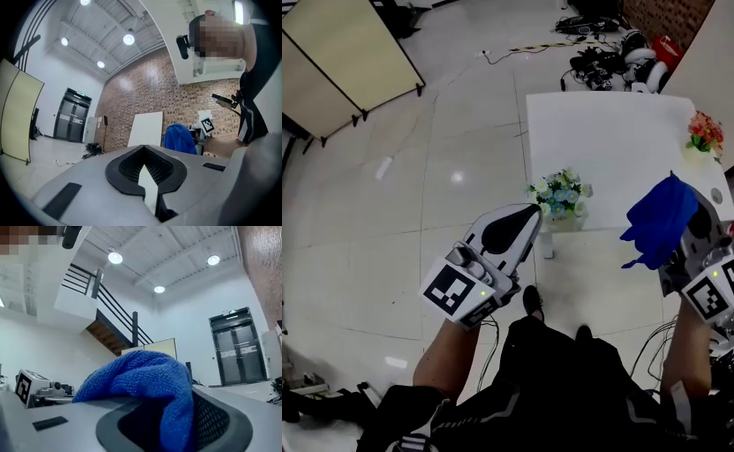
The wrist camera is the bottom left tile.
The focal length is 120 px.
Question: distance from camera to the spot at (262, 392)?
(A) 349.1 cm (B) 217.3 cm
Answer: (B) 217.3 cm

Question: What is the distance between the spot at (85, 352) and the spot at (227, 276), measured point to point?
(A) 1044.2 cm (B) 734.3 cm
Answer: (B) 734.3 cm

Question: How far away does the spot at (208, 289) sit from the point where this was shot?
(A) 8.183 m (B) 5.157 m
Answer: (B) 5.157 m

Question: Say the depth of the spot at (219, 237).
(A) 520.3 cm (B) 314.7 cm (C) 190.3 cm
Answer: (B) 314.7 cm

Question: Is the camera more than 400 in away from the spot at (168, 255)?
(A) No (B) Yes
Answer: (A) No

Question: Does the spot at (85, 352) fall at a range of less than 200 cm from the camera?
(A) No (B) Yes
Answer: (A) No

